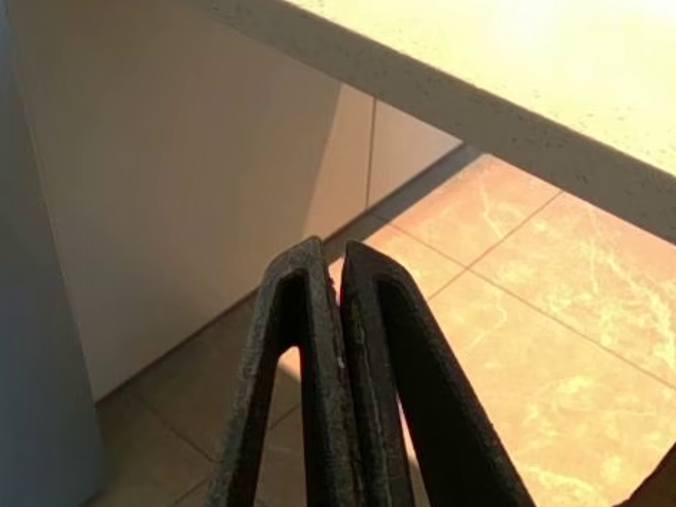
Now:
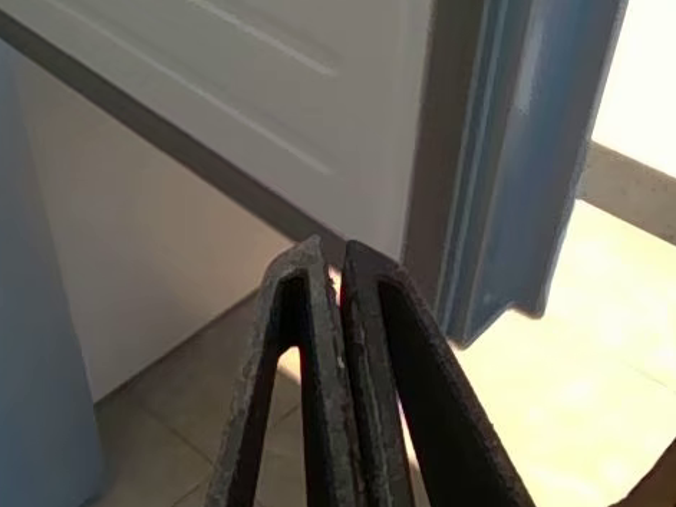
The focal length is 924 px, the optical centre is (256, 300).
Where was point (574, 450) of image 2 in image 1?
[575, 447]
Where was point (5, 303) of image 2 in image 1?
[5, 302]
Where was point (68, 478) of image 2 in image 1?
[69, 477]
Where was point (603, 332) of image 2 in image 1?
[606, 331]
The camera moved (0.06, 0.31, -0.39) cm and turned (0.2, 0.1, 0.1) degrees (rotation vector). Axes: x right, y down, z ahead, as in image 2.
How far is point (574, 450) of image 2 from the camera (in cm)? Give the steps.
Match in image 1: (575, 447)
Lens distortion: small
With the camera's turn undone = (575, 447) rotated by (-0.2, -0.1, -0.1) degrees = (574, 450)
Disparity in x = 574 - 574 = 0 px, too small to triangulate
Depth ~ 138.3 cm
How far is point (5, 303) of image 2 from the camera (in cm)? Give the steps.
Match in image 1: (5, 302)
Lens distortion: small
With the camera's turn undone = (5, 302) rotated by (-0.2, -0.1, -0.1) degrees = (3, 306)
Disparity in y = 306 - 303 = 3 px, too small to triangulate
Depth ~ 100.2 cm
